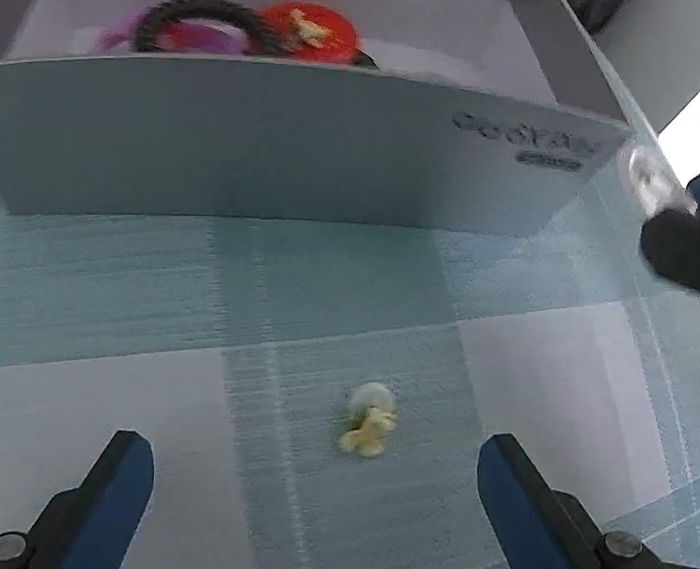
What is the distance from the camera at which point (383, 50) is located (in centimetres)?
20.0

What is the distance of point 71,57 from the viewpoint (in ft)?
0.29

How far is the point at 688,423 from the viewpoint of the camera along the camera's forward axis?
16.2 centimetres

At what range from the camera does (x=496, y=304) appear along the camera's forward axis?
6.39 inches

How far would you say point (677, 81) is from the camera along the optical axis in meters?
0.37

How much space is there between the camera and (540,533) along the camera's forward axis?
77 mm

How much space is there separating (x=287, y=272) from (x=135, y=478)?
0.07 meters

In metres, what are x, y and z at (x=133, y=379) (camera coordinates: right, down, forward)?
(-0.057, 0.025, 0.125)

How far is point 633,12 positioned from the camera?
404 mm

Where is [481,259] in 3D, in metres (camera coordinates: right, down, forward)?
(0.044, -0.008, 0.169)

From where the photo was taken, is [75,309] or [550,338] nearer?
[75,309]

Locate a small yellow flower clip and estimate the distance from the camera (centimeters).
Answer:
(367, 423), 12.8 centimeters

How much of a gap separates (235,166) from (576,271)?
12.6 cm

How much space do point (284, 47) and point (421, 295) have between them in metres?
0.10

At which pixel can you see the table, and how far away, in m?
(114, 328), 0.129 m

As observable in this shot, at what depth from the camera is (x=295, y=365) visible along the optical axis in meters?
0.14

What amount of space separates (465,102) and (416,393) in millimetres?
80

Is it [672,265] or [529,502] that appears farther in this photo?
[672,265]

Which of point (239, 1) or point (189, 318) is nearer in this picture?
point (189, 318)
